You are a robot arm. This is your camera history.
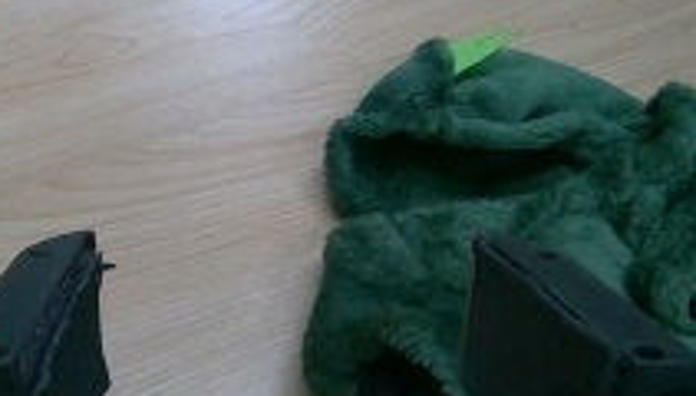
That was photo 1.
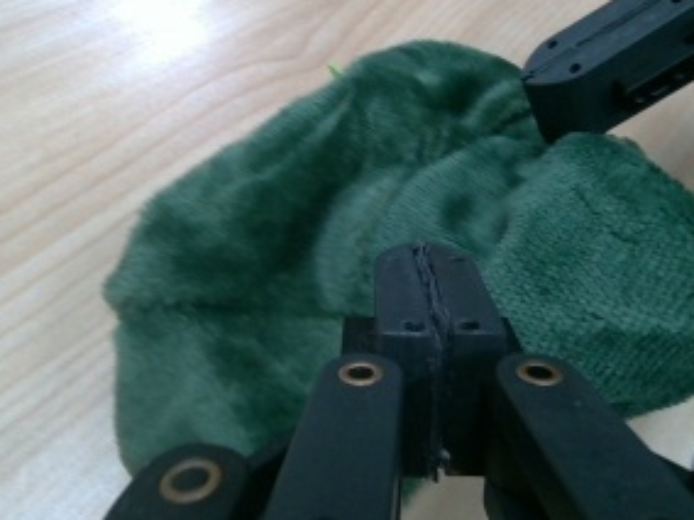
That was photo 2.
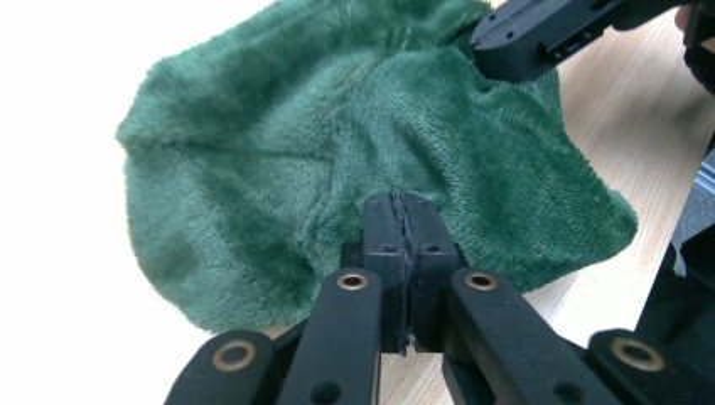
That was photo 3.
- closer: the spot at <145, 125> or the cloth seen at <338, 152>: the spot at <145, 125>
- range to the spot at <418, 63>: 14 cm
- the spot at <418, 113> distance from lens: 13 cm
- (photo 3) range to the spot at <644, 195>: 20 cm
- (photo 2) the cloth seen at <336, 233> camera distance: 14 cm
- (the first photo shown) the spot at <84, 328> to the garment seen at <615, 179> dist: 18 cm
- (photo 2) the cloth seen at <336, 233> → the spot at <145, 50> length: 15 cm
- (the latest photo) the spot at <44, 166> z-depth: 16 cm
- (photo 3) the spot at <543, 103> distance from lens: 13 cm
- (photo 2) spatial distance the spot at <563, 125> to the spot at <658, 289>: 5 cm
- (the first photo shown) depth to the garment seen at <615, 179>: 23 cm
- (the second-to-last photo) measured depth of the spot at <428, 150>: 16 cm
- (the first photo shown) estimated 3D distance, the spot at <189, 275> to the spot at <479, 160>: 11 cm
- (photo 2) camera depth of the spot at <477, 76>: 17 cm
